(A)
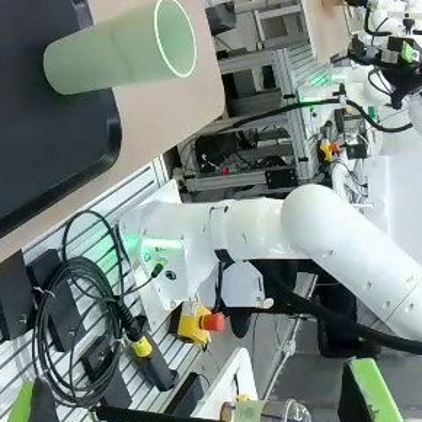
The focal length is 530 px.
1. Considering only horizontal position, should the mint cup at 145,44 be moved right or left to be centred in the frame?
right
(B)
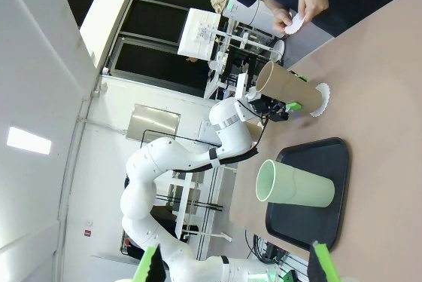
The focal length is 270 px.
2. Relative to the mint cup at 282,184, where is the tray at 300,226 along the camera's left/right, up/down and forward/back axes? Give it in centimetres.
8.6 centimeters right, then 11.4 centimeters down, then 15.4 centimeters forward
